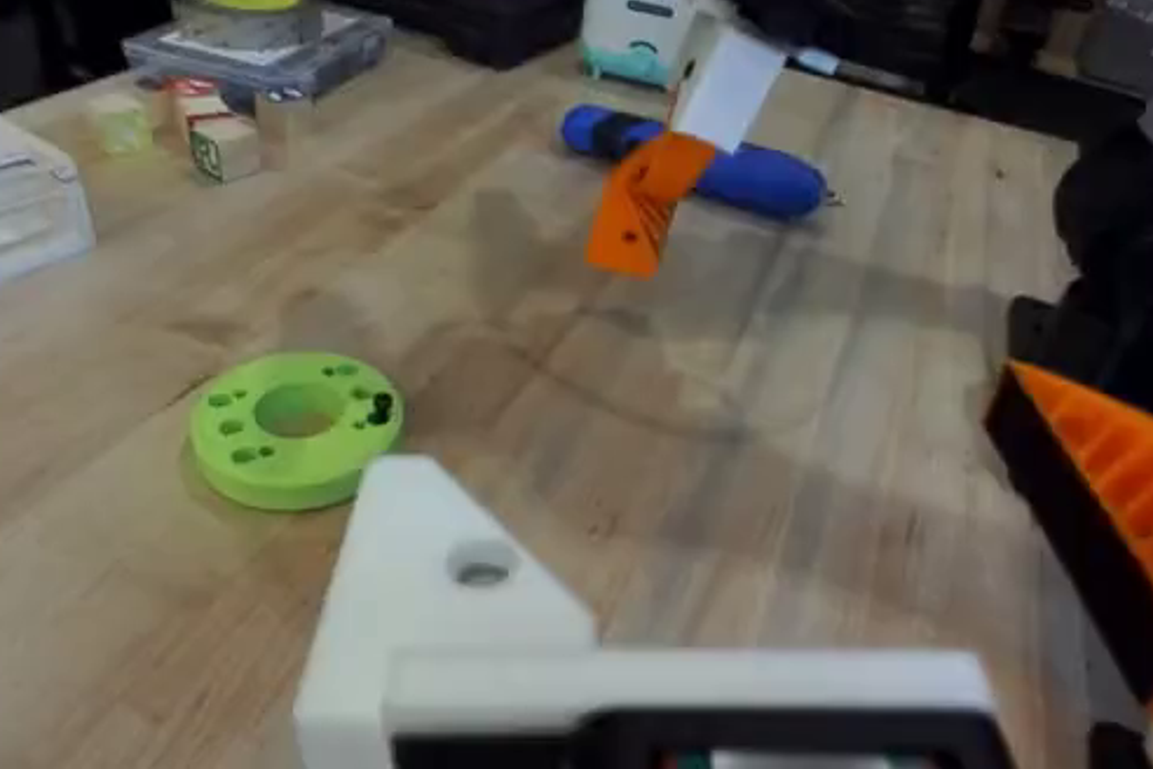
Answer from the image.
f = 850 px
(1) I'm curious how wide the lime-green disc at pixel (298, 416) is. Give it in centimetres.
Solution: around 8.4 centimetres
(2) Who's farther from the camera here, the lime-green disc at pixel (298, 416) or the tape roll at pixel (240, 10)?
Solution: the tape roll
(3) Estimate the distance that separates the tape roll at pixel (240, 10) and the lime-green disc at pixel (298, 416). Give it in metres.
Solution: around 0.418 metres
